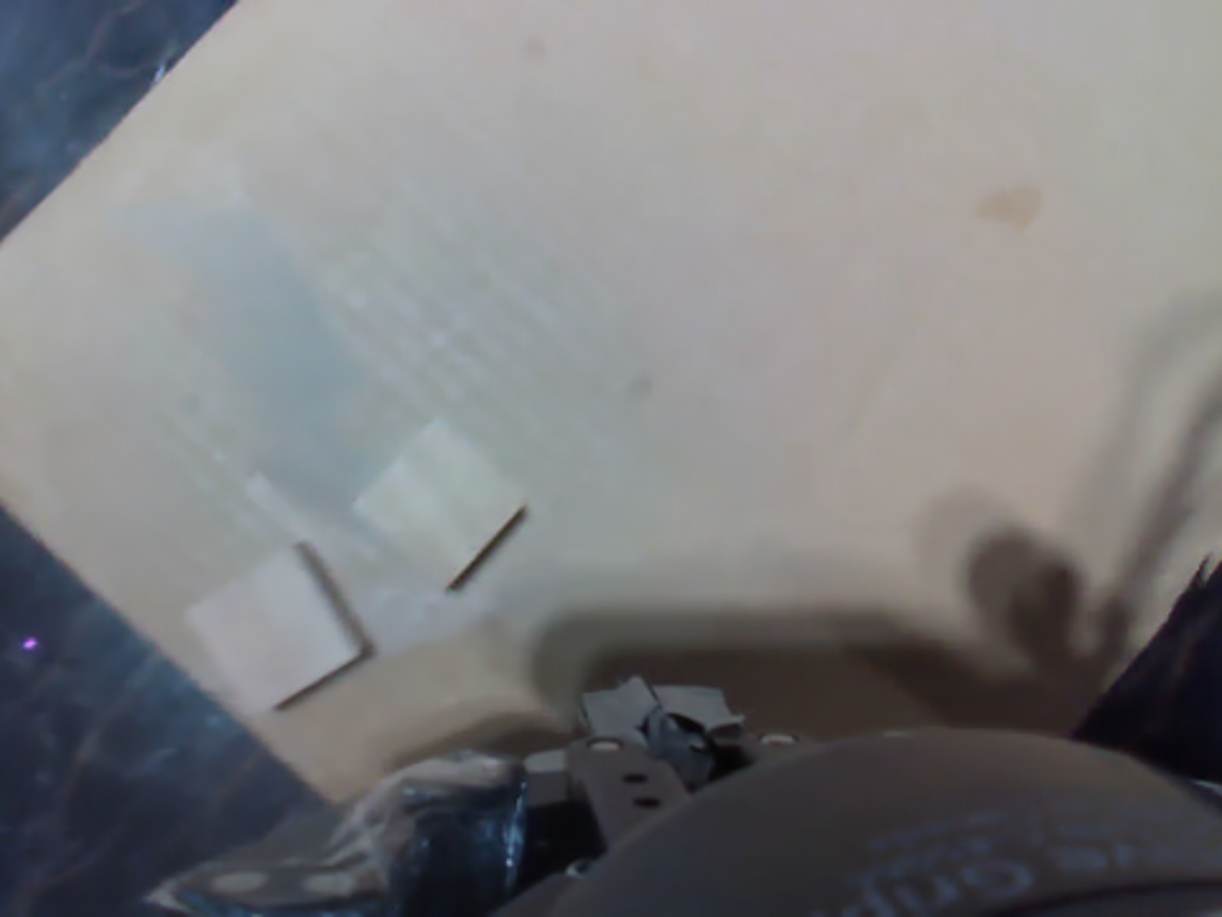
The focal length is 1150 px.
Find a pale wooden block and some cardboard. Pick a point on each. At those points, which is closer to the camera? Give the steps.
Pale wooden block: at (278, 638), depth ≈ 27.0 cm
Cardboard: at (787, 258), depth ≈ 30.7 cm
Compare the depths: 27.0 < 30.7
Closer to the camera: pale wooden block
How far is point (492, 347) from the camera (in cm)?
30.6
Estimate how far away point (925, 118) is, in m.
0.31
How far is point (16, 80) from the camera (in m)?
0.32
